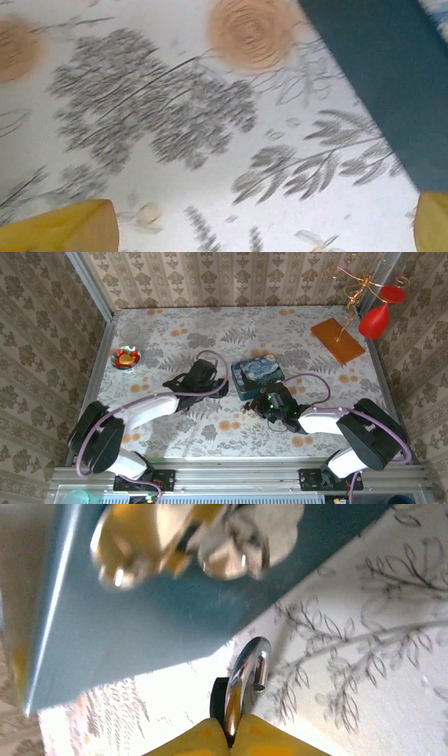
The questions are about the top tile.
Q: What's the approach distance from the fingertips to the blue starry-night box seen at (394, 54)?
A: 7 centimeters forward.
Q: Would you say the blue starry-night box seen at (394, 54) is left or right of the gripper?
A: From what I can see, right.
